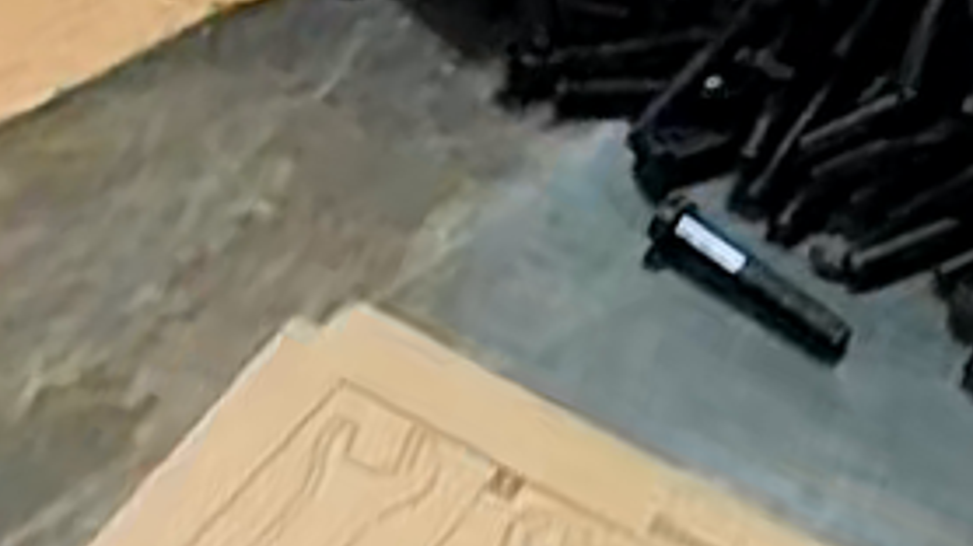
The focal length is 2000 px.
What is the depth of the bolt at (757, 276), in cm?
53.6
